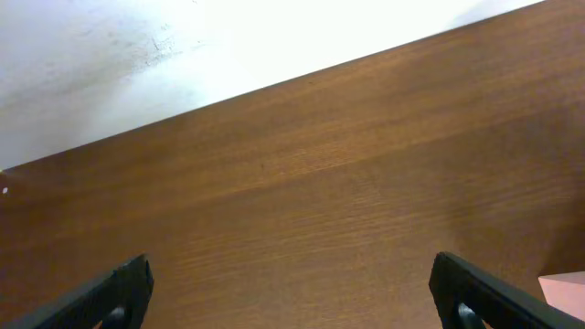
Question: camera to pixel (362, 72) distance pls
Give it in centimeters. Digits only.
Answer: 42.8

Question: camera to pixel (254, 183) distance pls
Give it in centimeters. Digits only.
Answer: 41.7

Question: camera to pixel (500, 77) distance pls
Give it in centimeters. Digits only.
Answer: 38.2

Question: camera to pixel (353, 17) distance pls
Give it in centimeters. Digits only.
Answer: 36.1

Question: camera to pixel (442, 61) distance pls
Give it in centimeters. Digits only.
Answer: 40.5

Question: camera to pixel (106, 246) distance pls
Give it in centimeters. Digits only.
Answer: 44.2

